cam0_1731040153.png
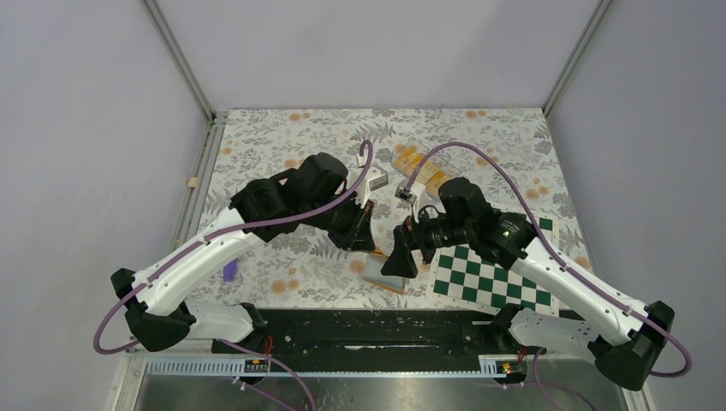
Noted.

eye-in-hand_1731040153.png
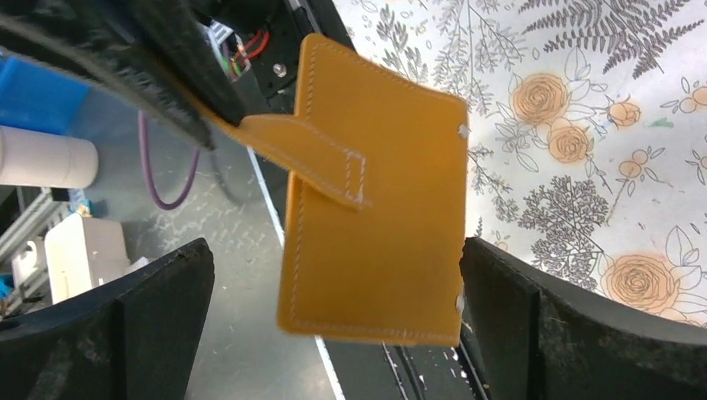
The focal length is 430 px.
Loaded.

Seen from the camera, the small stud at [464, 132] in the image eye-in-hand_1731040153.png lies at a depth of 184mm.
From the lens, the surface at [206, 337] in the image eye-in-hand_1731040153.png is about 502mm away.
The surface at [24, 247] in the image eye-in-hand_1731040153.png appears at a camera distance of 742mm.
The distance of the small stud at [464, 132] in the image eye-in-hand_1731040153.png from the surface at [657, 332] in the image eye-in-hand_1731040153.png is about 123mm.
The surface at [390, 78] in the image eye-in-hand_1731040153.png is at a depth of 168mm.
